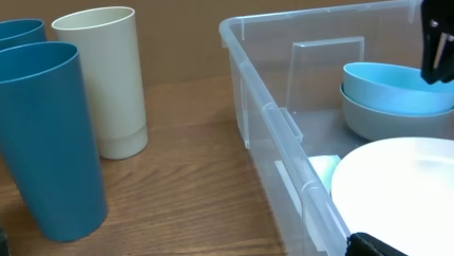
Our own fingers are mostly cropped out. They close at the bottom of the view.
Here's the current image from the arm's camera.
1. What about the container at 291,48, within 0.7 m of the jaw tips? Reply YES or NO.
YES
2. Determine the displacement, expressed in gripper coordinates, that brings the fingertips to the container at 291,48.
0.143 m right, 0.035 m down and 0.363 m forward
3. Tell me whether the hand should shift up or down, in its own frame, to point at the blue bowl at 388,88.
down
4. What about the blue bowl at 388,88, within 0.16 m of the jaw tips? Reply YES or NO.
NO
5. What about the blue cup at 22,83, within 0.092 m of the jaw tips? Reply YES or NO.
NO
